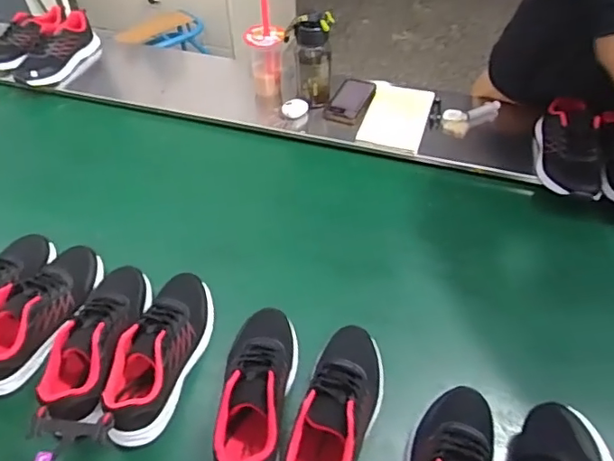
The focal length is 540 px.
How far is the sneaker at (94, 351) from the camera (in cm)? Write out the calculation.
Edge pixels: (128, 266), (57, 419)
Physical size parallel to the image plane ≈ 24.1 cm
Size in pixels = √((128 − 57)² + (419 − 266)²) = 169 px
Distance = focal length × physical size / size in pixels = 540 × 24.1 / 169 = 77.0 cm
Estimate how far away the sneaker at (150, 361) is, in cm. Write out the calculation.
Edge pixels: (198, 276), (114, 444)
Physical size parallel to the image plane ≈ 26.8 cm
Size in pixels = √((198 − 114)² + (444 − 276)²) = 188 px
Distance = focal length × physical size / size in pixels = 540 × 26.8 / 188 = 77.0 cm
